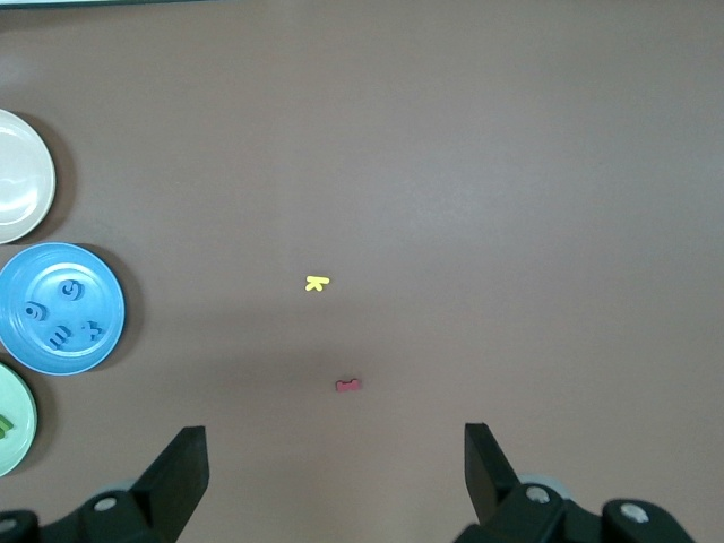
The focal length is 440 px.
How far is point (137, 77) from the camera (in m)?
0.64
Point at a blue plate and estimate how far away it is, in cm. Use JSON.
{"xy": [59, 309], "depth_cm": 66.0}
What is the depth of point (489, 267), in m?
0.65
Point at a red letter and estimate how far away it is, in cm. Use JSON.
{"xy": [350, 386], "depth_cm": 66.3}
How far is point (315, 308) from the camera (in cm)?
65.9
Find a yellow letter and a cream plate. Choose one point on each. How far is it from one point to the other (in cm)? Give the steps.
Yellow letter: pixel (318, 282), depth ~ 65.1 cm
Cream plate: pixel (23, 175), depth ~ 64.5 cm
Offset in the image plane ~ 46.7 cm
Depth offset = 65.1 - 64.5 = 0.6 cm
Distance = sqrt(offset in the image plane**2 + depth offset**2) = sqrt(46.7**2 + 0.6**2) = 46.7 cm
